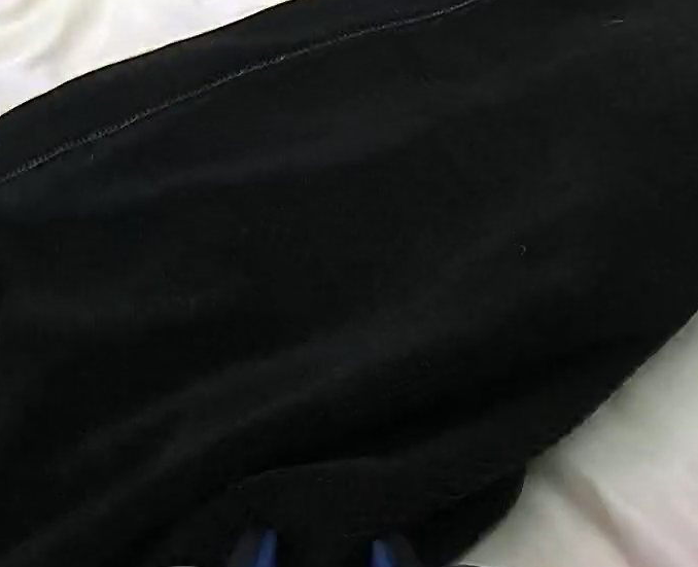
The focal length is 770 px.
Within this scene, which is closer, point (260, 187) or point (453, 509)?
point (453, 509)

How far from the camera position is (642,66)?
0.281m

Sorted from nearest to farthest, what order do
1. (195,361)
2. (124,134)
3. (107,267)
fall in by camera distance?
(195,361) → (107,267) → (124,134)

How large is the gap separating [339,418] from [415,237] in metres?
0.071

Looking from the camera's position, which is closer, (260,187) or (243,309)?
(243,309)

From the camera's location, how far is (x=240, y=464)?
185mm

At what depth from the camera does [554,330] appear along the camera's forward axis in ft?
0.644

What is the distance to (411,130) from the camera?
27.5cm

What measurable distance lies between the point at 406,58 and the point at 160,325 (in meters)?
0.161

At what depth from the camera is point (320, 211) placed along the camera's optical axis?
0.801 feet

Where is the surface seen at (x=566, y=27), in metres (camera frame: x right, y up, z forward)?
(0.094, 0.113, 0.314)

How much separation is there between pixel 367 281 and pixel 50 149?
171 millimetres

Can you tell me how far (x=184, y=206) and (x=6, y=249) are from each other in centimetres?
7.3

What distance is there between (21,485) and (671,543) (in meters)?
0.172

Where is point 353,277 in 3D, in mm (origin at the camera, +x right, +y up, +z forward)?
(1, 2, 228)

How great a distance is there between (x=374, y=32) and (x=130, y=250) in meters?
0.150

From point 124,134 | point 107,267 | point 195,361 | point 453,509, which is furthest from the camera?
point 124,134

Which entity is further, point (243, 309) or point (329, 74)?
point (329, 74)

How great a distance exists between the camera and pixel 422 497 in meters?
0.170

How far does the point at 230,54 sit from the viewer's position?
33.9cm

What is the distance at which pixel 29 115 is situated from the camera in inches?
13.44

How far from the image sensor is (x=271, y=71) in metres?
0.322

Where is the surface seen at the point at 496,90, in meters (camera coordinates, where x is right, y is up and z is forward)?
(0.056, 0.075, 0.286)
